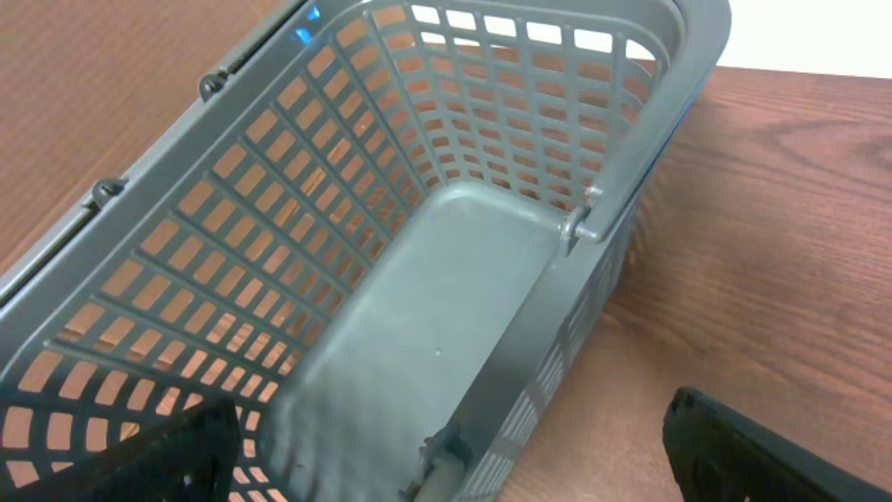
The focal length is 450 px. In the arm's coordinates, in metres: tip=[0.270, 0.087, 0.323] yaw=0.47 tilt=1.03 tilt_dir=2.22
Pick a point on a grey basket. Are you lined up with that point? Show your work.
Grey basket: at (342, 264)
Spot straight below the gripper: (499, 453)
Offset right in the picture ≈ -0.191 m
Offset up in the picture ≈ 0.211 m
Picture right, in the arm's axes = (cos(yaw), sin(yaw)) = (cos(0.47), sin(0.47)) = (0.892, 0.453)
Picture up, in the arm's axes = (-sin(yaw), cos(yaw)) = (-0.453, 0.892)
Move = offset right · picture right + offset up · picture up = -0.191 · (0.892, 0.453) + 0.211 · (-0.453, 0.892) = (-0.266, 0.102) m
Target = tip + move = (0.270, 0.087) + (-0.266, 0.102) = (0.004, 0.189) m
Length of the move = √((-0.266)² + 0.102²) = 0.285 m
Lined up (within 0.02 m)? 0.285 ≥ 0.02, so no
